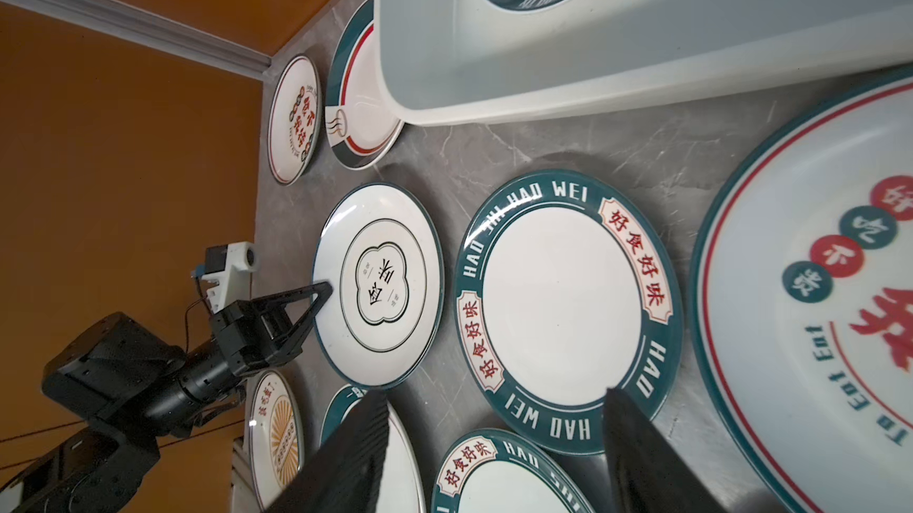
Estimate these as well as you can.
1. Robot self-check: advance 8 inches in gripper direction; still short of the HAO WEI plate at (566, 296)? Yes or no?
No.
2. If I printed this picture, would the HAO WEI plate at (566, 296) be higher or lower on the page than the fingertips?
Higher.
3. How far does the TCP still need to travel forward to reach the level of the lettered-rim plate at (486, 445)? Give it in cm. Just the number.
11.0
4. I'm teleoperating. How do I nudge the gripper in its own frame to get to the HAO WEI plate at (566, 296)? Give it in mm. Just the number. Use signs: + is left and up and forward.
(-55, -83, 139)
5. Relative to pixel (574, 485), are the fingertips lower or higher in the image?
Higher.
